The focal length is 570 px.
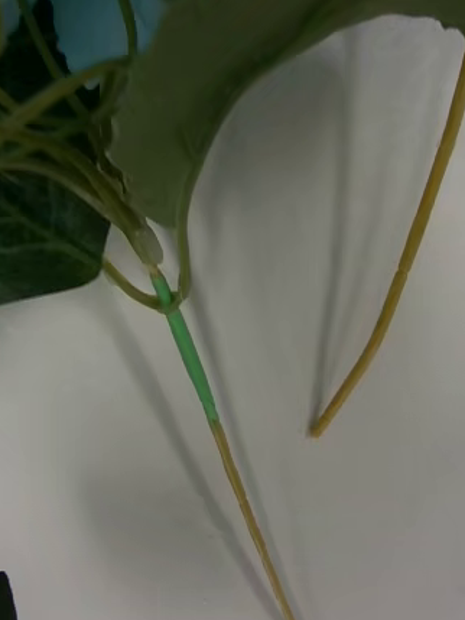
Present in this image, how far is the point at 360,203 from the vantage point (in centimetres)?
14.7

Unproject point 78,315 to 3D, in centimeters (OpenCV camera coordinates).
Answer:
(-3.7, 0.1, 13.9)

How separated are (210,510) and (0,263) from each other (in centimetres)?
9.6

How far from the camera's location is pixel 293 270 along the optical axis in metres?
0.149

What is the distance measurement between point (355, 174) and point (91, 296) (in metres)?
0.073

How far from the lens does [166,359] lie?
14.8 cm

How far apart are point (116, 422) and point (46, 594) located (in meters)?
0.057

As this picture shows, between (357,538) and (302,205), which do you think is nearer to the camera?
(302,205)

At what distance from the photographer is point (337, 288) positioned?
0.505ft

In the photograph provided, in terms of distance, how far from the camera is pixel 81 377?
14.4cm

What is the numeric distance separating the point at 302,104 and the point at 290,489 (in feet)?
0.363

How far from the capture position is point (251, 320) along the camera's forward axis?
151 millimetres

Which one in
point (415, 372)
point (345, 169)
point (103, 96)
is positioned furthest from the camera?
point (415, 372)

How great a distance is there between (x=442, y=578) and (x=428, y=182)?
147mm

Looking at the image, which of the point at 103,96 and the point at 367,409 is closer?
the point at 103,96

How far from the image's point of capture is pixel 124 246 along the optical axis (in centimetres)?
13.6

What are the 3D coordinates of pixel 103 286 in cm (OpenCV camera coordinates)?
(-3.1, -0.6, 13.8)

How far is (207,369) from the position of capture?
0.152 m

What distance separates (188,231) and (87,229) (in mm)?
28

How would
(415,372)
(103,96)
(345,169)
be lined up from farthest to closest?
(415,372) > (345,169) > (103,96)

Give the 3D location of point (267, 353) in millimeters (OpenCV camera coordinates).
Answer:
(10, 12, 155)

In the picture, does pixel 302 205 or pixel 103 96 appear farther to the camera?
pixel 302 205

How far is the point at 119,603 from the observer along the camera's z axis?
17.0 cm
